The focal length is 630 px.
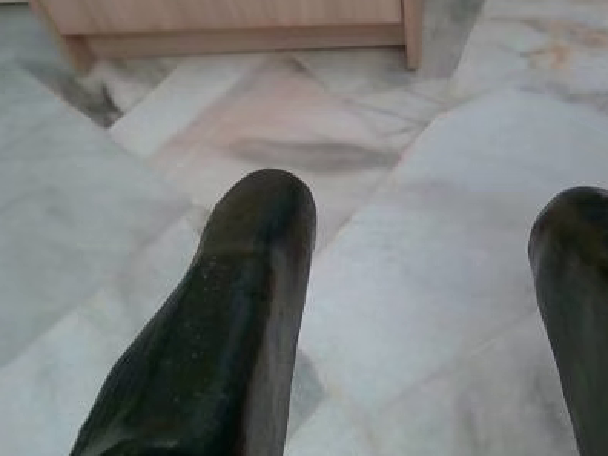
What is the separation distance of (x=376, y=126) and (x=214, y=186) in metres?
0.248

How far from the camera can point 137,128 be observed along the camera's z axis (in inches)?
39.19

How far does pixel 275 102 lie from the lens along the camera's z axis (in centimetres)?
97.1

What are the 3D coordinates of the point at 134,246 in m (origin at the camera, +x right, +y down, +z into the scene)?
(-0.223, 0.023, 0.860)

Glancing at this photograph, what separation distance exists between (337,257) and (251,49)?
0.439 meters

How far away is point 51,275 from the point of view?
86.3 centimetres

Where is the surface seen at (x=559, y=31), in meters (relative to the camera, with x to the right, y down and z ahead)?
(0.414, -0.320, 0.952)

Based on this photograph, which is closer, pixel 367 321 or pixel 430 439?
pixel 430 439

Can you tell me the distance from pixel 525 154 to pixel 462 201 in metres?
0.120

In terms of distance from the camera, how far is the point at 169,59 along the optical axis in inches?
42.72

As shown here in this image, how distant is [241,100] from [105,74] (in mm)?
272

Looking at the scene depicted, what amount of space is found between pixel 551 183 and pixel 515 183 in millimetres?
48

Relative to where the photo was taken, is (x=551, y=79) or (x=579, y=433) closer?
(x=579, y=433)

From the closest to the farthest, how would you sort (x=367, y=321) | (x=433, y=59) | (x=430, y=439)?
(x=430, y=439), (x=367, y=321), (x=433, y=59)

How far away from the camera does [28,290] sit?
2.806 feet

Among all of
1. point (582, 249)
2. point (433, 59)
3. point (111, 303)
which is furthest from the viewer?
point (433, 59)

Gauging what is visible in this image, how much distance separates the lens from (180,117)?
99.0 centimetres

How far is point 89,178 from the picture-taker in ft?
3.117

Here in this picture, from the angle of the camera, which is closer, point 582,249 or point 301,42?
point 582,249

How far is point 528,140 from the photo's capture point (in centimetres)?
83.3

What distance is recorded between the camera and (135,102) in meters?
1.035

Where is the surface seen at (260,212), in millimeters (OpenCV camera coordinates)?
(-6, -2, 88)

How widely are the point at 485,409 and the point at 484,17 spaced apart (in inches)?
26.31
